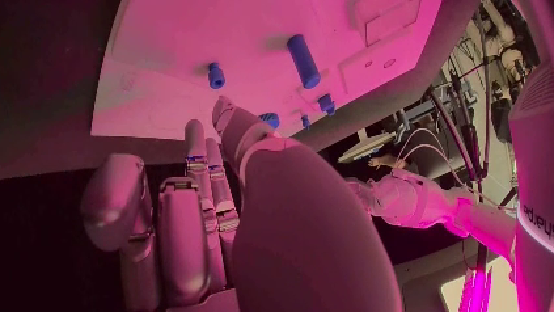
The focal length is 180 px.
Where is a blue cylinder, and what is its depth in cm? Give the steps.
Location: (309, 75)
Endpoints: (293, 36), (313, 85)
Apparent span = √((313 - 293)² + (85 - 36)²) = 53 px
Real span ≈ 4.1 cm
Distance = focal length × real span / apparent span = 180 × 4.1 / 53 = 13.9 cm
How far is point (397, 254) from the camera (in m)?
2.014
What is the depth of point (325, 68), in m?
0.206
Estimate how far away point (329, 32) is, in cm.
14.8
